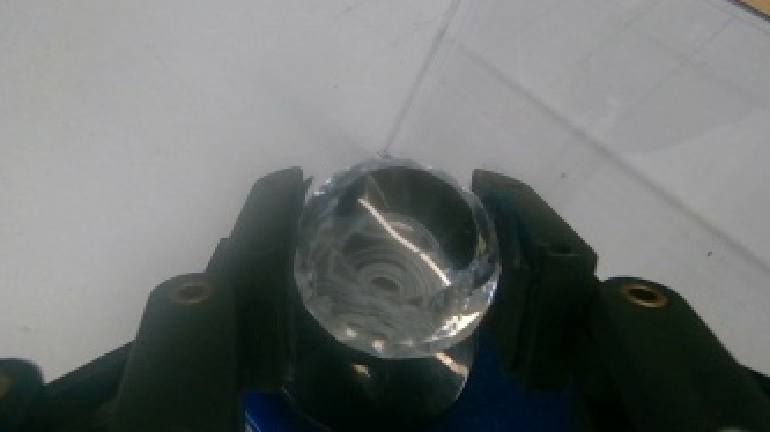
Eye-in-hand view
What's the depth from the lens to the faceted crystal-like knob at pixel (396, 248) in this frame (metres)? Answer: 0.087
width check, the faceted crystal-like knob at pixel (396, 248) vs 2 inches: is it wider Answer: no
